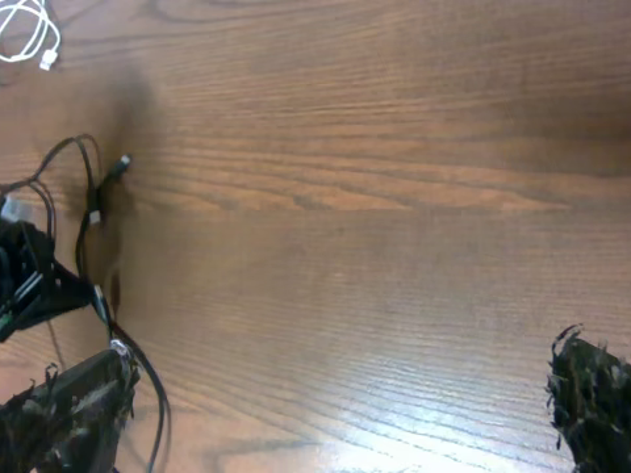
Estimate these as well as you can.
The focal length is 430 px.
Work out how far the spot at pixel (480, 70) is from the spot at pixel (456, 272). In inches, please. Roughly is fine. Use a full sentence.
Measured point to point, the spot at pixel (480, 70) and the spot at pixel (456, 272) are 6 in apart.

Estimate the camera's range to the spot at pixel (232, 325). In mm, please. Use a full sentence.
The spot at pixel (232, 325) sits 376 mm from the camera.

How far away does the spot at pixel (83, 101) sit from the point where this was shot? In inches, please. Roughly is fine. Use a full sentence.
Looking through the camera, the spot at pixel (83, 101) is about 21 in away.

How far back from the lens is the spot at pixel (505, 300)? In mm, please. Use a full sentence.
In this image, the depth of the spot at pixel (505, 300) is roughly 276 mm.

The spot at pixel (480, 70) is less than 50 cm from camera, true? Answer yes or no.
Yes

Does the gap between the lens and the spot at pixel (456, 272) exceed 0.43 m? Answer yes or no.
No

